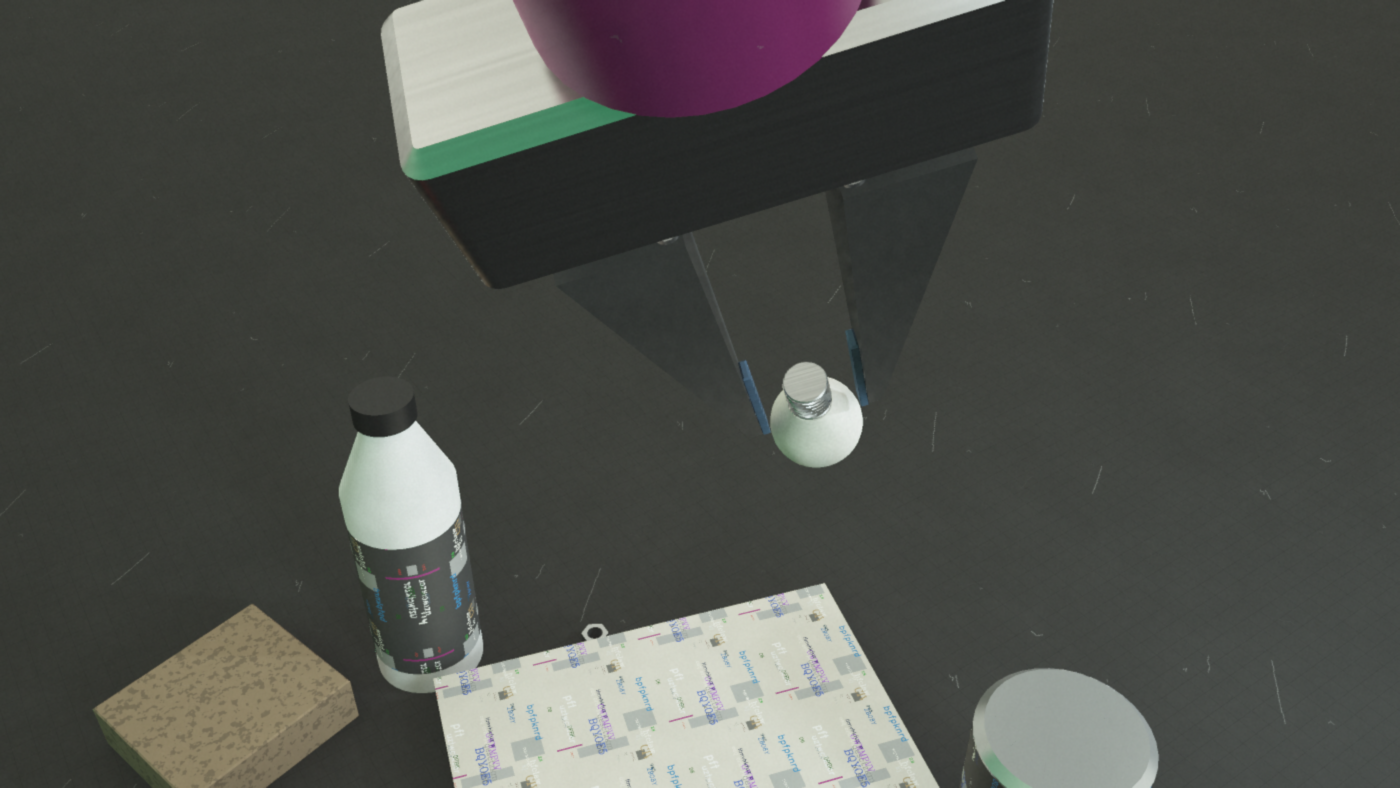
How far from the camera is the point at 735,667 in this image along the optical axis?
64.7 cm

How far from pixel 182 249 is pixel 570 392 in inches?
15.42

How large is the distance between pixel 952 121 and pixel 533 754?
473 mm

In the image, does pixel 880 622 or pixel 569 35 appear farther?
pixel 880 622

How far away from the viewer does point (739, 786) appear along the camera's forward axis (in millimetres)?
590

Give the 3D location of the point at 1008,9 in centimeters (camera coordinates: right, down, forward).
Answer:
(4.5, -5.6, 18.2)

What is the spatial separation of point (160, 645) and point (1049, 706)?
0.48m

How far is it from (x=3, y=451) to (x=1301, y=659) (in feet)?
2.66

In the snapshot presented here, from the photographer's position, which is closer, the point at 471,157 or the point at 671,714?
the point at 471,157

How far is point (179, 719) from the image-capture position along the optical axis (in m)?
0.62

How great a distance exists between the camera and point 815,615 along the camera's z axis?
0.68m

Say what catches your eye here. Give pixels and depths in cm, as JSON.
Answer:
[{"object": "bottle", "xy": [408, 541], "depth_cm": 60.1}, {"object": "box", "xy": [228, 708], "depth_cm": 62.2}]

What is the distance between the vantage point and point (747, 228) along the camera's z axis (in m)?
1.06

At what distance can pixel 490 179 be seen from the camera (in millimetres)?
190

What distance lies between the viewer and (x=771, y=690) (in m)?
0.64

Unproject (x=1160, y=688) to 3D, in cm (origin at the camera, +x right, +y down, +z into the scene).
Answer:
(24.6, 15.7, 66.7)

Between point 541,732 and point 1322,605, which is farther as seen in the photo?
point 1322,605

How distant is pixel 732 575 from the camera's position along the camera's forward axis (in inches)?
28.94
